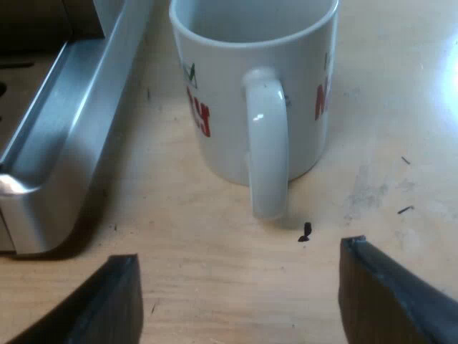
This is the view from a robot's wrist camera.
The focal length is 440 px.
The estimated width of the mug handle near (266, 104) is 0.7 in.
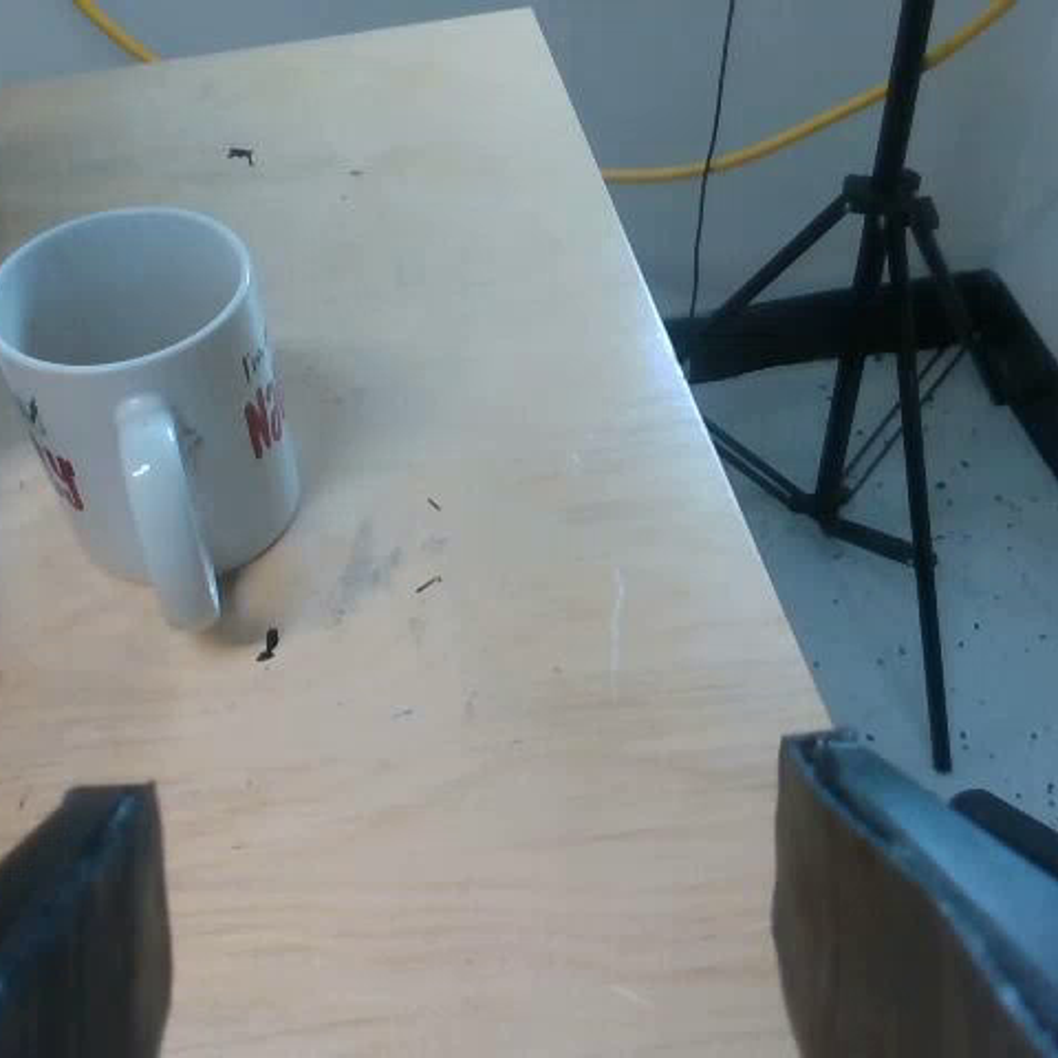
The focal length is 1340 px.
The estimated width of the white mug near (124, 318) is 3.1 in.
